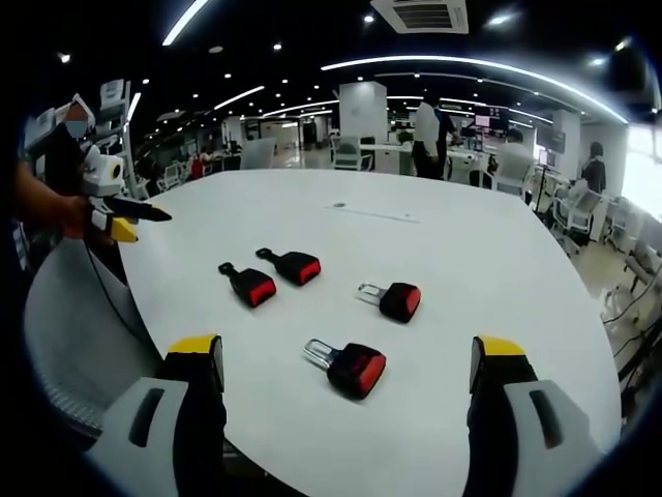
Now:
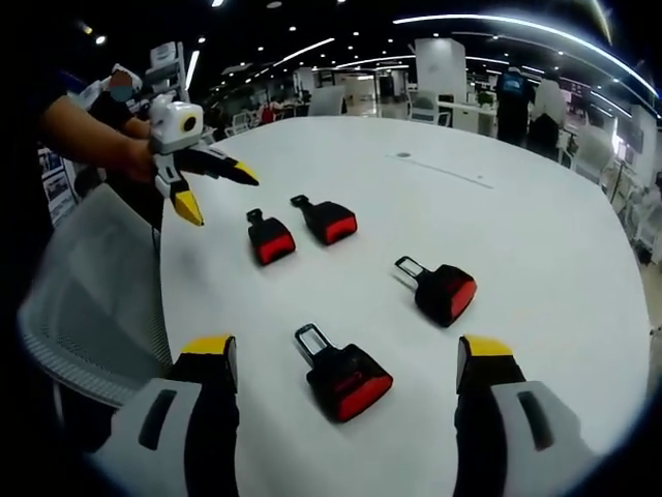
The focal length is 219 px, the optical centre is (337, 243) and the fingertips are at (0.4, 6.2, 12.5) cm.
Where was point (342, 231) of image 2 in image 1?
[311, 273]
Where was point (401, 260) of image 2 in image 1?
[362, 286]
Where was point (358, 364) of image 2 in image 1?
[362, 352]
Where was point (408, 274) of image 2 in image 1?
[369, 295]
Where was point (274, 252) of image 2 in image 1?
[261, 295]
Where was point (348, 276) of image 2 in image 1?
[325, 304]
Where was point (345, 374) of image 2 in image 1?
[356, 359]
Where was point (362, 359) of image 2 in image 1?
[363, 349]
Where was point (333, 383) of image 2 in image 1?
[350, 366]
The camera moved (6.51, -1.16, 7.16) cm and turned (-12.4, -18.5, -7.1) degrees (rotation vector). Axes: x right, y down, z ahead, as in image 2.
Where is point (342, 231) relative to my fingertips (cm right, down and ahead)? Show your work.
In image 1: (311, 273)
Lens distortion: small
Without the rotation = (311, 273) rotated by (12.4, 18.5, 7.1) degrees = (382, 226)
Shift in x = 382 - 342 = 40 px
Pixels from centre = 382 - 337 = 45 px
Depth = (focal length * move right - pixels from centre * move ahead) / shift = (219 * 6.51 - 45 * 7.16) / 40 = (1425.69 - 322.2) / 40 = 1103.49 / 40 = 27.6 cm
Right of the camera = (x - centre x) * depth / focal length = (342 - 337) * 27.6 / 219 = 0.6 cm
Down from the camera = (y - centre y) * depth / focal length = (231 - 243) * 27.6 / 219 = -1.5 cm
Offset = (right, down, depth) - fingertips = (0.6, -1.5, 27.6) - (0.4, 6.2, 12.5) = (0.2, -7.7, 15.1) cm
Would closing now pinch that exact spot? no
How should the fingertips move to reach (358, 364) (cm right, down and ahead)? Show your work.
In image 1: (362, 352)
Lens distortion: large, but it has little effect on this depth
Without the rotation = (362, 352) rotated by (12.4, 18.5, 7.1) degrees = (422, 310)
Shift in x = 422 - 358 = 64 px
Pixels from centre = 422 - 337 = 85 px
Depth = (focal length * move right - pixels from centre * move ahead) / shift = (219 * 6.51 - 85 * 7.16) / 64 = (1425.69 - 608.6) / 64 = 817.09 / 64 = 12.8 cm
Right of the camera ~ 1.4 cm
Down from the camera ~ 8.0 cm
Offset = (right, down, depth) - fingertips = (1.4, 8.0, 12.8) - (0.4, 6.2, 12.5) = (1.0, 1.8, 0.3) cm
Would closing now pinch that exact spot? no
